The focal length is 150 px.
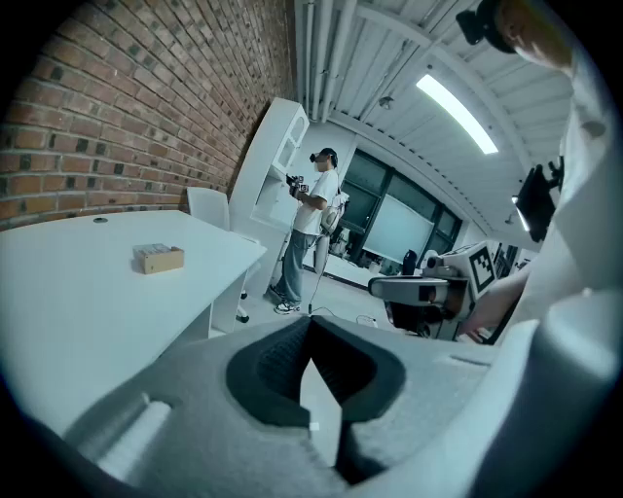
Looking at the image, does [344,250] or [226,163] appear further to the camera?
[344,250]

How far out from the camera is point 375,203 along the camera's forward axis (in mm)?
2716

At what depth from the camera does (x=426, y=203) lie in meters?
2.816

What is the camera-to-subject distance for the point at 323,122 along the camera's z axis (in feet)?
6.532

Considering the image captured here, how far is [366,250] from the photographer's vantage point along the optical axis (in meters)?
2.944

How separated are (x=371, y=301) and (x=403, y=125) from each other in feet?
9.755

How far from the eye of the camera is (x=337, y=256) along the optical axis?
2.933m

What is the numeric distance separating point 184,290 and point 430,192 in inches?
162.27

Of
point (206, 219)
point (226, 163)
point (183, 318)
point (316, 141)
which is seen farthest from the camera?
point (316, 141)

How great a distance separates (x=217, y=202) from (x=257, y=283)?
82.0 centimetres

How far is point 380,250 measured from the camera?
295.1cm

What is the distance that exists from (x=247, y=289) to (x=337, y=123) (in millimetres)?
2824

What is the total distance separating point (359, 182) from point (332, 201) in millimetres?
1593

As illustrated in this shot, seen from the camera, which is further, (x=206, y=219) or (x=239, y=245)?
(x=206, y=219)

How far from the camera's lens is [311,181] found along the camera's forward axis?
230.2 cm

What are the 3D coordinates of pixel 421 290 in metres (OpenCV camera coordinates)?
(0.134, 0.052, 0.150)

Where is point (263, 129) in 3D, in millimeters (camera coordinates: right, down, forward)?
(-416, -1031, 1054)

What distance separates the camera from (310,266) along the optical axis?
2.626 m

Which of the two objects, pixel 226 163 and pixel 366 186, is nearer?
pixel 226 163

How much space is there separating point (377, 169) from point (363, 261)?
73.62 inches

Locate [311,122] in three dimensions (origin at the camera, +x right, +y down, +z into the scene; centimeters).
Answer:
(-0.1, -214.5, 206.7)

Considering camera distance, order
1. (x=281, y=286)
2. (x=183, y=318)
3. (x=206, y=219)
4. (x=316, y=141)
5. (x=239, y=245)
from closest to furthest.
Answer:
(x=183, y=318) < (x=239, y=245) < (x=206, y=219) < (x=281, y=286) < (x=316, y=141)

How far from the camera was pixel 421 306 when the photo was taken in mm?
181
